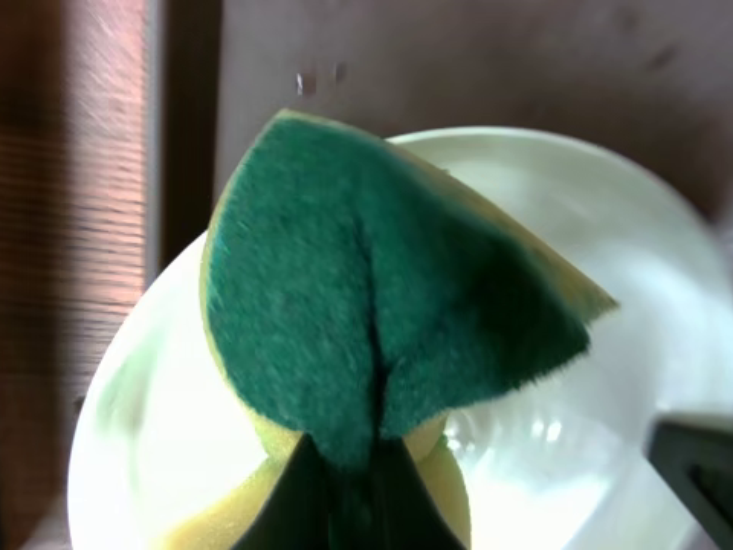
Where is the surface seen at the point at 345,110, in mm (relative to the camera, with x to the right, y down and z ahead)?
(-5, -41, 124)

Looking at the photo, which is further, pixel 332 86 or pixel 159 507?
pixel 159 507

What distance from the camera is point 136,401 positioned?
0.14 metres

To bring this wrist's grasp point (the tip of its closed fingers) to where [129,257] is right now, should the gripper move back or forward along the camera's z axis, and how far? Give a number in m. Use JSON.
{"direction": "forward", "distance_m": 0.035}

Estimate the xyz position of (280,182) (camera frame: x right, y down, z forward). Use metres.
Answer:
(-0.015, -0.017, 0.089)

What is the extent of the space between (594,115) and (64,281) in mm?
148

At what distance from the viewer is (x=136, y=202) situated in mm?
126

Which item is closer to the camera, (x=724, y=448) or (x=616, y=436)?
(x=724, y=448)

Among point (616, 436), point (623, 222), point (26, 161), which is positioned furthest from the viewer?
point (616, 436)

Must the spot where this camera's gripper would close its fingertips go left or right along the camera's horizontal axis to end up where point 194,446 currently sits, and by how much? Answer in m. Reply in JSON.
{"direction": "left", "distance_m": 0.048}

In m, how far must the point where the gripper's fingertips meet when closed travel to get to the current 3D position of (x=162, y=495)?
0.09

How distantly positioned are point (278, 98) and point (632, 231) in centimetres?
10.5

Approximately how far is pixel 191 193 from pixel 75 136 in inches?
1.18

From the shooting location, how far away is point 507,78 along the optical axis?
0.416 ft

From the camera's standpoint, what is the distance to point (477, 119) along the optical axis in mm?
129

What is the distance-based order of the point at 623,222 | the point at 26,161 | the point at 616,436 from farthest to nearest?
1. the point at 616,436
2. the point at 623,222
3. the point at 26,161

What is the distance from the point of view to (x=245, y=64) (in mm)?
118

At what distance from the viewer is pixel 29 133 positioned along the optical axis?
11.7 centimetres

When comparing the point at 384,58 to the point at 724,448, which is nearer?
the point at 384,58

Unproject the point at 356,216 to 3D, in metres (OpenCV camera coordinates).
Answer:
(-0.002, -0.010, 0.087)

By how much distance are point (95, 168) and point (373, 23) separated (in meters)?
0.08

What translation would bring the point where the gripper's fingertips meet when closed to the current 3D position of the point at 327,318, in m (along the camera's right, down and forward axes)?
(-0.003, -0.027, -0.011)

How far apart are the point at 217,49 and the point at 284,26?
0.02 metres

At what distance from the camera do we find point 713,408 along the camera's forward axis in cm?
16.9

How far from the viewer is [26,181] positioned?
0.12 meters

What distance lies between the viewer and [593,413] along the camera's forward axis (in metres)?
0.16
